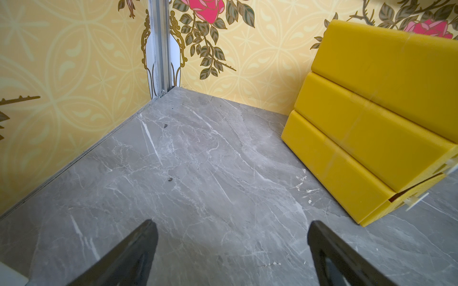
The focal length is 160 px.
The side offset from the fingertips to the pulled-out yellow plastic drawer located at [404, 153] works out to 0.201 m to the right.
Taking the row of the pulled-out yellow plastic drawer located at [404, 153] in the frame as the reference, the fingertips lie below it.
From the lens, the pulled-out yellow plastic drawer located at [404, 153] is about 0.183 m away.
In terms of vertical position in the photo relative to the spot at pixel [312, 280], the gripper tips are further up.
